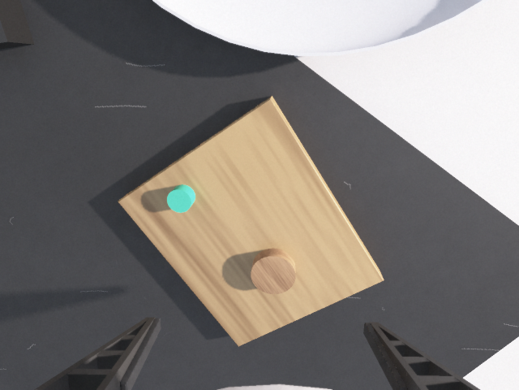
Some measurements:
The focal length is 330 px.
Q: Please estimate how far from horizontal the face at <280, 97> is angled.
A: approximately 0°
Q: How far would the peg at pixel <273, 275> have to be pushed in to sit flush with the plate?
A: approximately 7 mm
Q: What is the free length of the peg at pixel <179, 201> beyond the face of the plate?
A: approximately 7 mm
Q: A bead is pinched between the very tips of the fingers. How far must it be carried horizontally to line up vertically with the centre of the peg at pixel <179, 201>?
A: approximately 48 mm
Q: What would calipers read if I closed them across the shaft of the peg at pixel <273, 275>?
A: approximately 21 mm
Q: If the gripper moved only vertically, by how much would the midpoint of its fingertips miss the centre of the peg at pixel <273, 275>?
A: approximately 8 mm
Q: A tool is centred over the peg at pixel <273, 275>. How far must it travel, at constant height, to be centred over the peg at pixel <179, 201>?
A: approximately 54 mm
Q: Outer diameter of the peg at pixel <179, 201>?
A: approximately 11 mm
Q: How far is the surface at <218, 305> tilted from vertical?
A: approximately 90°
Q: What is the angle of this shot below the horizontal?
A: approximately 68°
